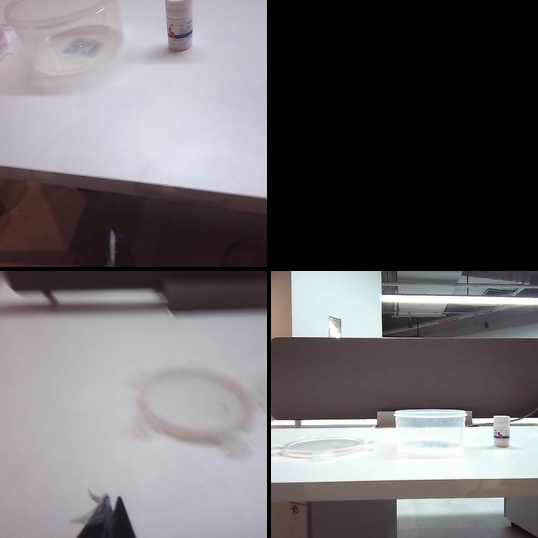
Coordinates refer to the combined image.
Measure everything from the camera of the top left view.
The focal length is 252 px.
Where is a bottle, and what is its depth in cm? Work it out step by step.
Location: (178, 25)
Edges: (167, 25), (192, 24)
Apparent size = sqrt((192 - 167)^2 + (25 - 24)^2) = 25 px
Actual size ≈ 3.2 cm
Distance from the camera = focal length * actual size / apparent size = 252 * 3.2 / 25 = 32.3 cm
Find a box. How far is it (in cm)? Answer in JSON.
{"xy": [69, 35], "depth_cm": 30.9}
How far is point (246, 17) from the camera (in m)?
0.368
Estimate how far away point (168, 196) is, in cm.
21.3
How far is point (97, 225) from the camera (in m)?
0.960
